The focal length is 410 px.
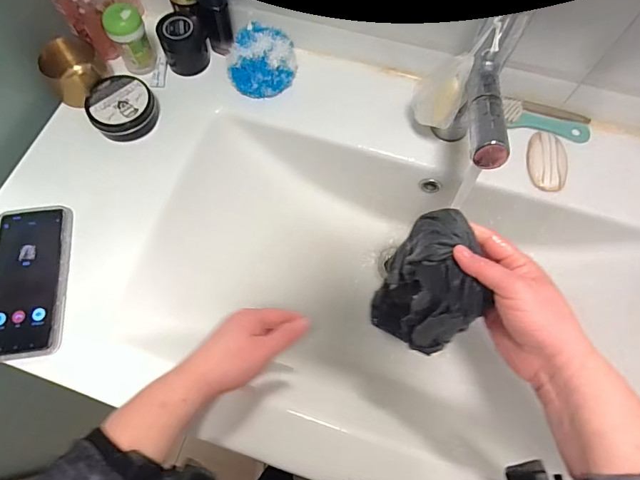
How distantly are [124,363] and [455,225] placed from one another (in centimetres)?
36.8

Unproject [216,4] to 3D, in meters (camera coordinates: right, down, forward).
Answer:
(-0.133, -0.301, 0.514)

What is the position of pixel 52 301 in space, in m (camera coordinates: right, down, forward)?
(-0.292, 0.067, 0.431)

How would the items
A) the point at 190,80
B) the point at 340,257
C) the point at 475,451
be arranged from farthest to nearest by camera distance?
the point at 340,257 > the point at 190,80 > the point at 475,451

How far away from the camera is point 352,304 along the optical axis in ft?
2.014

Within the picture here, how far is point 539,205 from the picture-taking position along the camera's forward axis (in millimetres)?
524

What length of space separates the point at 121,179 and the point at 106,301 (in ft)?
0.556

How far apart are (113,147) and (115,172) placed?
0.033m

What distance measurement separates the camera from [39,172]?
0.512 metres

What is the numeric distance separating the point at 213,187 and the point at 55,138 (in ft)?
0.714

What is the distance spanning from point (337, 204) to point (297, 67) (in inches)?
8.26

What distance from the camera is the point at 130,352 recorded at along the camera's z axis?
435 mm

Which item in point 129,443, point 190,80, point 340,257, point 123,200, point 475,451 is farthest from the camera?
point 340,257

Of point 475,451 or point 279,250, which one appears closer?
point 475,451

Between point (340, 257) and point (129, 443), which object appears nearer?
point (129, 443)

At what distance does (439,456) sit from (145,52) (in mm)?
607

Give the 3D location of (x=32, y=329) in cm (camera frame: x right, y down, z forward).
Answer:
(-30.4, 9.5, 41.7)

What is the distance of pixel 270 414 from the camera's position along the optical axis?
1.328 feet

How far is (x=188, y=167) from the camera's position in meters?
0.521

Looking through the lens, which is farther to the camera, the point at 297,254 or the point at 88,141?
the point at 297,254

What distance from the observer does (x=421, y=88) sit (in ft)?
1.552

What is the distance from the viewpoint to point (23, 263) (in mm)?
441

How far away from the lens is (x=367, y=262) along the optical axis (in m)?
0.646
